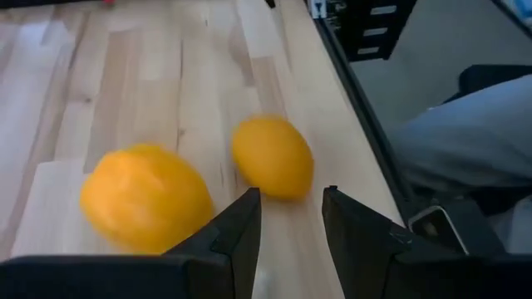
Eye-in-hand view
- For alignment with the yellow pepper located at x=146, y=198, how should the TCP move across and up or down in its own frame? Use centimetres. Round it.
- 8 cm to the left, 3 cm down
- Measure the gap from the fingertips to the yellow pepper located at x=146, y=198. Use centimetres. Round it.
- roughly 10 cm
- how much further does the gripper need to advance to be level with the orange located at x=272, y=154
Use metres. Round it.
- roughly 0.10 m
